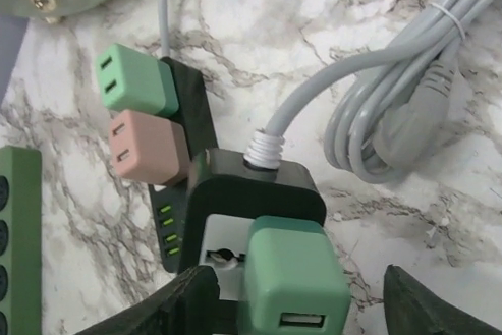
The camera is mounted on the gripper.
(1) Assuming the green power strip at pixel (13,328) and the green charger plug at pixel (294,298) were identical in real size, which would cover more pixels, the green power strip or the green charger plug?
Solution: The green charger plug
(2) If a robot used the green charger plug's position as its estimate of where the green power strip is, which way would that estimate be off in the image, right or left?
Solution: Right
(3) Were both items moved onto the same ray from the camera without changing their distances, which would be the occluded one, the green power strip or the green charger plug?
Solution: The green power strip
(4) If this photo were rotated a quarter turn clockwise, would the green power strip end up above or below the green charger plug?
Solution: Above
